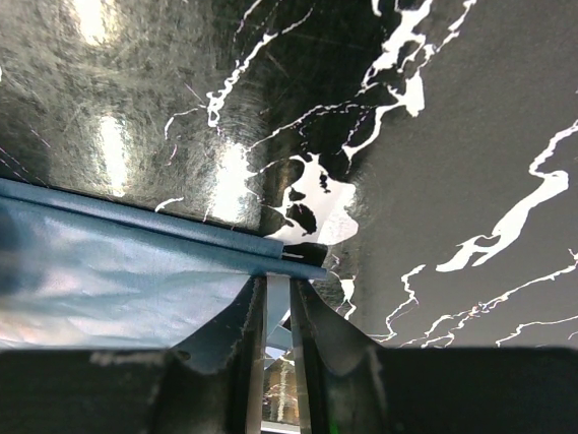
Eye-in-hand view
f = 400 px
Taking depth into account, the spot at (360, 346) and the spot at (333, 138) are 1.8 inches apart.
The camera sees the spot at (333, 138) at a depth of 3.7 inches.
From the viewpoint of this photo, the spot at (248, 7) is 2.8 inches away.
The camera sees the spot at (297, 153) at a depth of 3.9 inches.
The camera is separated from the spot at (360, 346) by 3.1 inches.
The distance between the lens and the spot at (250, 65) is 3.2 inches.
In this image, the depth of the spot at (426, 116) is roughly 3.4 inches.
